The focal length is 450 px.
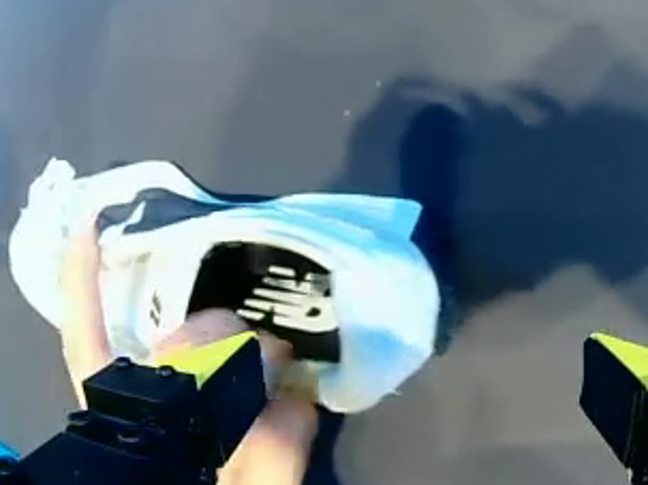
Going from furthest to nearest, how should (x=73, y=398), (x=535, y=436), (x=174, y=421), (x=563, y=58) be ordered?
(x=73, y=398), (x=535, y=436), (x=563, y=58), (x=174, y=421)

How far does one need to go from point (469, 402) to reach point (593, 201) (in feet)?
0.446

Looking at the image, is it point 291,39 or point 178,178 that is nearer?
point 291,39

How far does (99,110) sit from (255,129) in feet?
0.430

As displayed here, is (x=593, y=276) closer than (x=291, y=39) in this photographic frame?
Yes

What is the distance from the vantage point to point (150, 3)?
0.869ft

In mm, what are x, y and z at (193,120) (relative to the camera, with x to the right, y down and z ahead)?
(-83, -71, 266)

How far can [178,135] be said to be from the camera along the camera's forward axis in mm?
270

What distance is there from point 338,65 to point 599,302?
19.8 cm

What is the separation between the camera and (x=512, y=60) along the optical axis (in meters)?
0.209

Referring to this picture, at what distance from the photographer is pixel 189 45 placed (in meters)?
0.260

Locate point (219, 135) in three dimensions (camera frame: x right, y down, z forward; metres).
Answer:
(-0.064, -0.061, 0.262)

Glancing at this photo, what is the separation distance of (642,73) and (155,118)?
297 mm

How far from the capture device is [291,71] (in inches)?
9.58

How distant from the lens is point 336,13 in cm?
23.1

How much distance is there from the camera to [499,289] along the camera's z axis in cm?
23.1

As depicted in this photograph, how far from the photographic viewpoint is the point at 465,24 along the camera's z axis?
212mm

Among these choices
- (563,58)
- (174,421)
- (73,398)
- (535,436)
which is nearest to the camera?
(174,421)

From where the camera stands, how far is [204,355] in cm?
9.6

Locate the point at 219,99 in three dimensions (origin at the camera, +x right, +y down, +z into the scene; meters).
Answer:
(-0.066, -0.083, 0.259)

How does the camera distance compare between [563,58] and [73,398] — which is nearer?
[563,58]

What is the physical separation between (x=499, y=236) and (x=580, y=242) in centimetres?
4.6

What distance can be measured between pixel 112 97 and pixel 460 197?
24.2 cm
